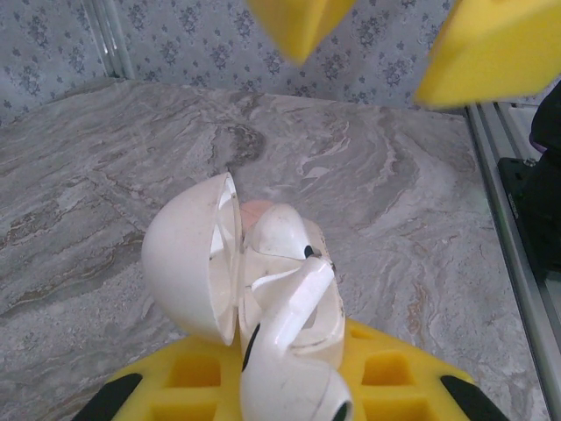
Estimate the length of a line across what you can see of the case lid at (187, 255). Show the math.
True span ≈ 1.9 cm
Endpoints: (142, 253), (239, 259)
Span in the image = √((239 − 142)² + (259 − 253)²) = 97 px
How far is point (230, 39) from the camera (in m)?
0.669
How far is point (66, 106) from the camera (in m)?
0.589
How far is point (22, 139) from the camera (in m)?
0.502
